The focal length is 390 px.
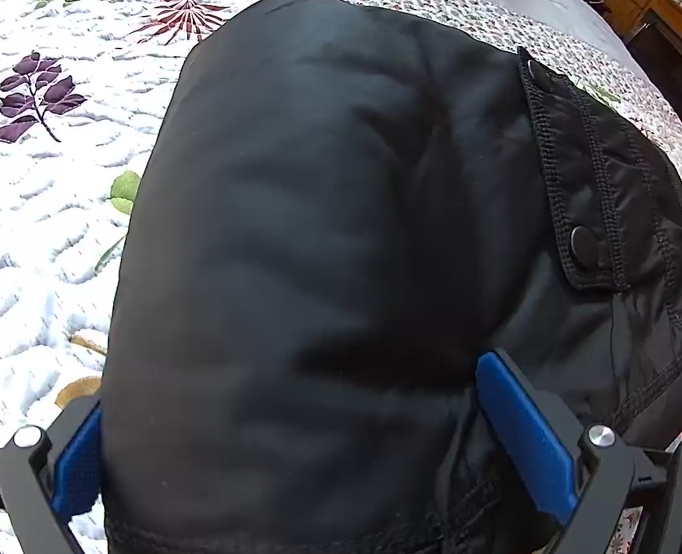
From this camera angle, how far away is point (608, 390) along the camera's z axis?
0.13 m

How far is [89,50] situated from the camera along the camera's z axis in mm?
204

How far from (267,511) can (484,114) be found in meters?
0.15

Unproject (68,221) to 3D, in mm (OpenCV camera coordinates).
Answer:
(-126, -24, 150)

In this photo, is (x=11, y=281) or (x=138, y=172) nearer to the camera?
(x=11, y=281)

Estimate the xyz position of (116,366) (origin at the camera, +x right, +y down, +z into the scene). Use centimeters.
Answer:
(-5.5, 2.3, 8.5)

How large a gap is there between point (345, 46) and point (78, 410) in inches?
5.70

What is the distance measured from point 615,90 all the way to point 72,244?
71.0 cm

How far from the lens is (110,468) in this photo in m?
0.07

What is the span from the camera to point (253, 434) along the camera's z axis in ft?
0.25

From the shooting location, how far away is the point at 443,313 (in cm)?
11.3

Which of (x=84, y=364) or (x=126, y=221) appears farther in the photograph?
(x=126, y=221)

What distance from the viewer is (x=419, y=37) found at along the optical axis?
0.15m

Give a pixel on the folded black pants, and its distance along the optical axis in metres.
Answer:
[344, 274], 0.095 metres

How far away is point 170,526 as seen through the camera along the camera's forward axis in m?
0.07

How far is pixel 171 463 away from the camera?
0.07 meters

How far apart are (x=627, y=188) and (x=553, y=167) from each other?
6.2 centimetres

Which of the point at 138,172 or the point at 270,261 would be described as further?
the point at 138,172
